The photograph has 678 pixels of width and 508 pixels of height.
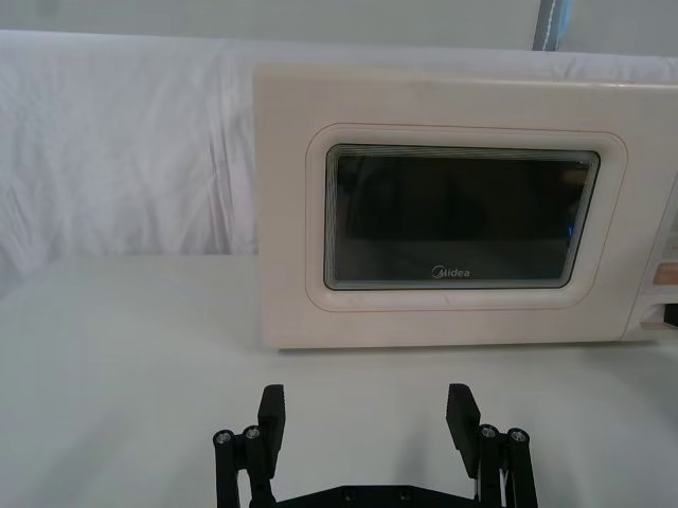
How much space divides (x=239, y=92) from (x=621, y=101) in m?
0.476

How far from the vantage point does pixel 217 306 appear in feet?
1.569

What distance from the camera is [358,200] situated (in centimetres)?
33.4

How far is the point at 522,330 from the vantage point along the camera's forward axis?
0.394 metres

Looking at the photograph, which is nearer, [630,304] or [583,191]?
[583,191]

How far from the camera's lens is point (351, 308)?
0.367 meters

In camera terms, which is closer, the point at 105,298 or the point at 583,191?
the point at 583,191

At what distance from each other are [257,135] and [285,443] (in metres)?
0.224

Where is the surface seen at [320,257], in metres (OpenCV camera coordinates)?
(-0.018, 0.002, 0.348)

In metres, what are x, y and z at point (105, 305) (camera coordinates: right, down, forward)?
(-0.269, 0.058, 0.474)

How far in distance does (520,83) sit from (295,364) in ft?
0.976

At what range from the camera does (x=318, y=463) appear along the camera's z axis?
290 mm

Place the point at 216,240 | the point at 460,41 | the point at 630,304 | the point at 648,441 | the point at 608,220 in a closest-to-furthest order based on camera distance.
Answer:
the point at 648,441 → the point at 608,220 → the point at 630,304 → the point at 216,240 → the point at 460,41

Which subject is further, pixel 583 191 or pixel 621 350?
pixel 621 350

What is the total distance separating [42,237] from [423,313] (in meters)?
0.604

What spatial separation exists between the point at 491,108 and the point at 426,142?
0.175ft

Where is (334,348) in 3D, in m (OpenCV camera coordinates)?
(-0.008, 0.091, 0.406)

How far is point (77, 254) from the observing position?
0.655 meters

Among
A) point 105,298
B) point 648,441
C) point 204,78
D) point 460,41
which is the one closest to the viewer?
point 648,441

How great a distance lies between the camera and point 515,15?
2.744 ft

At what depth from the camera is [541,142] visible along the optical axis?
0.327m

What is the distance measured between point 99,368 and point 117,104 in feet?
1.299

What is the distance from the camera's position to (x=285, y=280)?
35.1 centimetres
